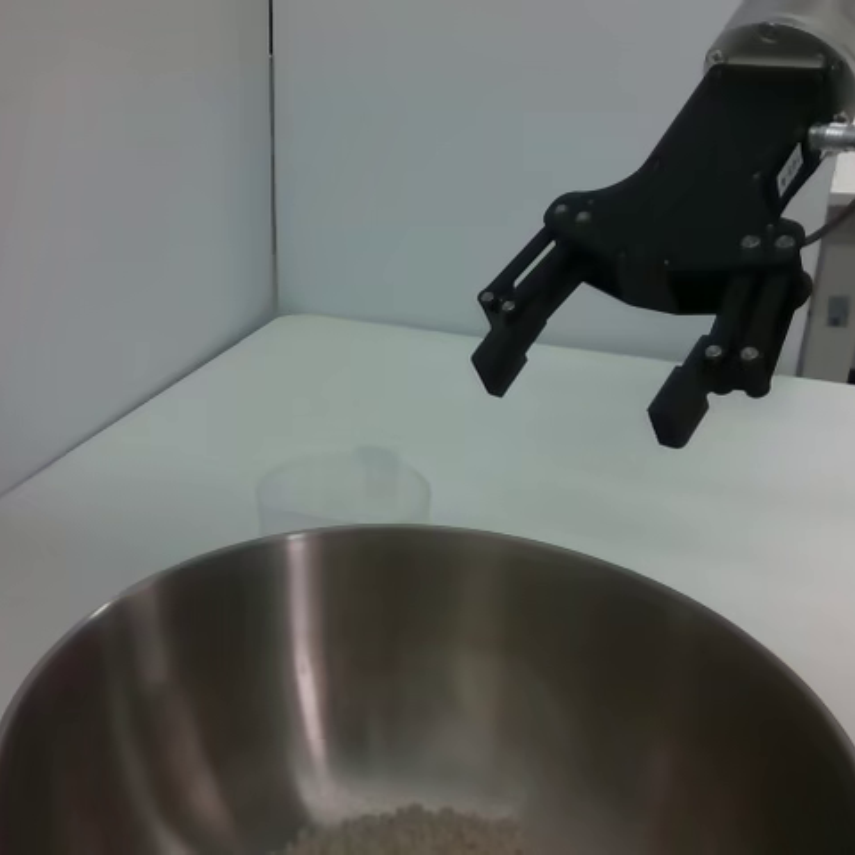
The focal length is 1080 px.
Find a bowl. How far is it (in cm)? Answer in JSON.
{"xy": [287, 684], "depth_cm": 37.8}
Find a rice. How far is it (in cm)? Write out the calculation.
Pixel: (414, 829)
Opposite edges: (303, 830), (521, 830)
Size in pixels = 521 - 303 = 218 px
Real size ≈ 7.2 cm
Depth = focal length × real size / size in pixels = 1080 × 7.2 / 218 = 35.7 cm
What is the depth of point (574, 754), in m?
0.36
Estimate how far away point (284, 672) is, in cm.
37.7
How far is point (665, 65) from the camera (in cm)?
70.2
